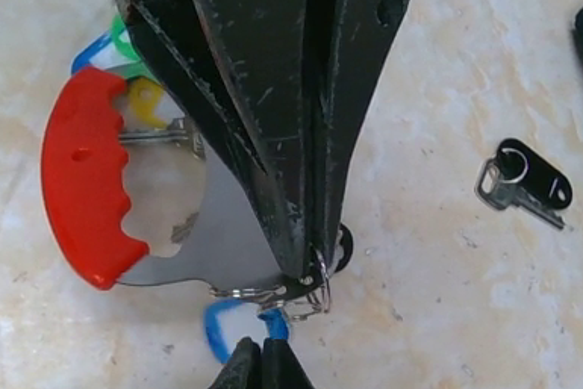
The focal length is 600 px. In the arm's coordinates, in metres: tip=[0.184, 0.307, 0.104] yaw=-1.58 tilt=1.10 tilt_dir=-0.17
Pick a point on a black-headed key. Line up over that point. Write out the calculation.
Black-headed key: pixel (526, 185)
Spot straight below the gripper: (198, 366)
Offset right in the image ≈ 0.159 m
Offset up in the image ≈ 0.090 m
Image right, in the arm's axes = (cos(yaw), sin(yaw)) = (cos(-1.58), sin(-1.58)) = (-0.009, -1.000)
Image up, in the arm's axes = (-sin(yaw), cos(yaw)) = (1.000, -0.009)
Move = offset right × image right + offset up × image up = 0.159 × (-0.009, -1.000) + 0.090 × (1.000, -0.009) = (0.089, -0.160) m
Goal = tip + move = (0.184, 0.307) + (0.089, -0.160) = (0.273, 0.147) m
Distance to move = √(0.089² + (-0.160)²) = 0.183 m
Lined up before moving (within 0.02 m)? 0.183 ≥ 0.02, so no
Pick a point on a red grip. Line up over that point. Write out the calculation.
Red grip: pixel (88, 176)
Spot straight below the gripper: (198, 366)
Offset right in the image ≈ -0.046 m
Offset up in the image ≈ 0.060 m
Image right, in the arm's axes = (cos(yaw), sin(yaw)) = (cos(-1.58), sin(-1.58)) = (-0.009, -1.000)
Image up, in the arm's axes = (-sin(yaw), cos(yaw)) = (1.000, -0.009)
Move = offset right × image right + offset up × image up = -0.046 × (-0.009, -1.000) + 0.060 × (1.000, -0.009) = (0.060, 0.045) m
Goal = tip + move = (0.184, 0.307) + (0.060, 0.045) = (0.244, 0.352) m
Distance to move = √(0.060² + 0.045²) = 0.075 m
Lined up before moving (within 0.02 m)? 0.075 ≥ 0.02, so no
